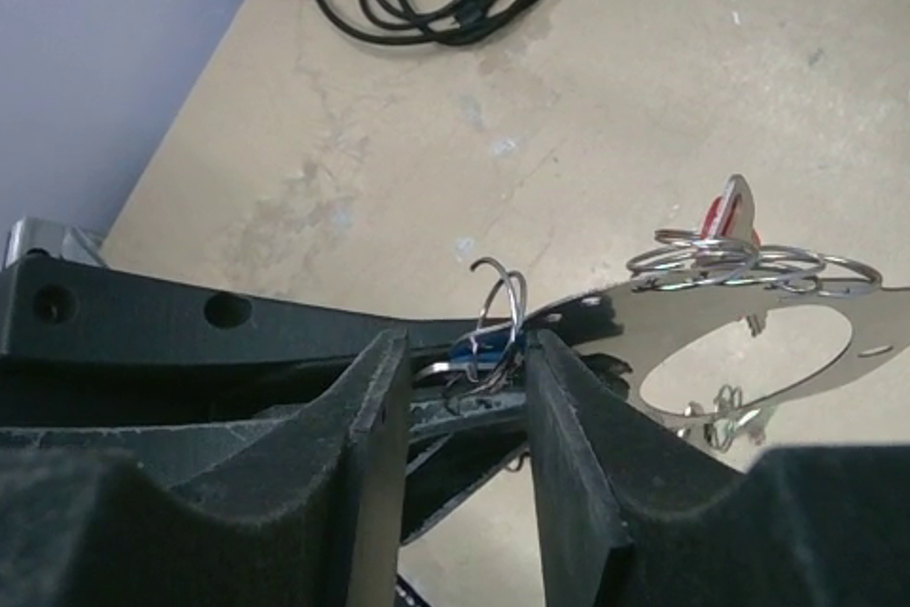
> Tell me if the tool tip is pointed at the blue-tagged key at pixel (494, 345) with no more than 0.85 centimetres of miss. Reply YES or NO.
NO.
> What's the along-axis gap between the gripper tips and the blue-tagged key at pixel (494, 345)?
~0.3 inches.
